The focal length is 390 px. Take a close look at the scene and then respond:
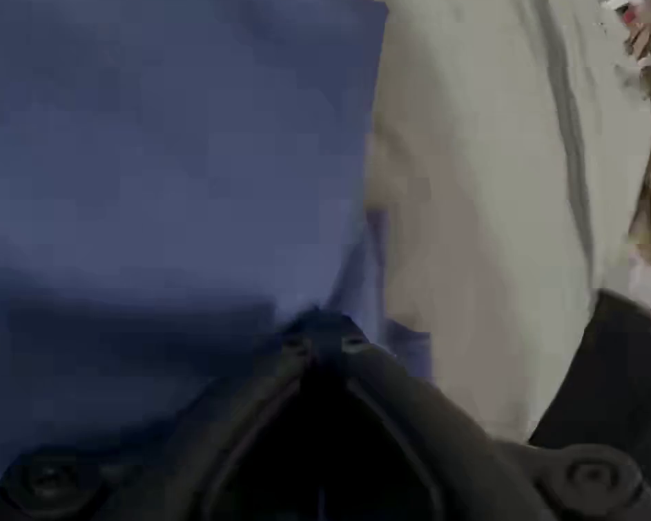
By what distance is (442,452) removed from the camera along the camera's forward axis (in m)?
0.062

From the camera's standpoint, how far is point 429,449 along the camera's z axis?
2.51 inches

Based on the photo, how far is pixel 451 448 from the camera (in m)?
0.063

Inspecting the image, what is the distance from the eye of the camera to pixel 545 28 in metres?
0.232

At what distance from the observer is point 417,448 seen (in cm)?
6.5

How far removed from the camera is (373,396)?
8.0cm

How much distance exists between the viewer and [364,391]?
8.1cm

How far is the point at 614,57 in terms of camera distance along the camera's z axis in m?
0.442

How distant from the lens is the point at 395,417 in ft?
0.239
